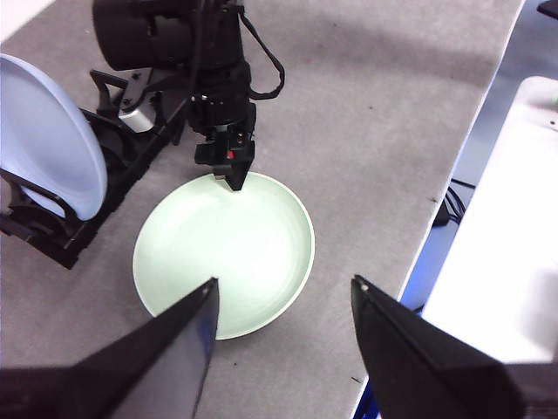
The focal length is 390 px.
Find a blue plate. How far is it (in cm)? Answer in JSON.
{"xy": [44, 131], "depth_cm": 45.1}
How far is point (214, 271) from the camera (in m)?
0.446
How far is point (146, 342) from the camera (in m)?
0.088
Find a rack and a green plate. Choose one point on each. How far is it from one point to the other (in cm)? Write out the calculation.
Rack: pixel (52, 236), depth ≈ 46.9 cm
Green plate: pixel (227, 253), depth ≈ 45.5 cm
Offset in the image plane ≈ 20.9 cm
Depth offset = 46.9 - 45.5 = 1.4 cm
Straight-line distance = √(offset in the image plane² + depth offset²) = √(20.9² + 1.4²) = 20.9 cm
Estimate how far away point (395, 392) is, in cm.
9.5
